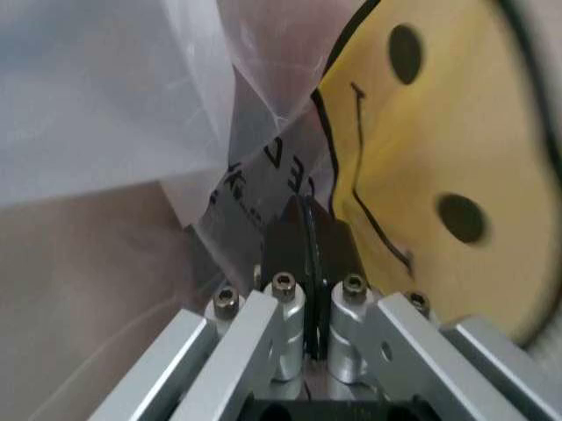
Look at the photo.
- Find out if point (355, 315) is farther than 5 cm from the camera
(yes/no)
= Yes
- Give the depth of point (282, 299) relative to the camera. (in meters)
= 0.090
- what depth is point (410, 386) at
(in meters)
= 0.068
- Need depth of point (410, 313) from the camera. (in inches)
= 2.9
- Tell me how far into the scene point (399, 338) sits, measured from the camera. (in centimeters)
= 6.9
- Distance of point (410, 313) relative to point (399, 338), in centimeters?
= 0.7
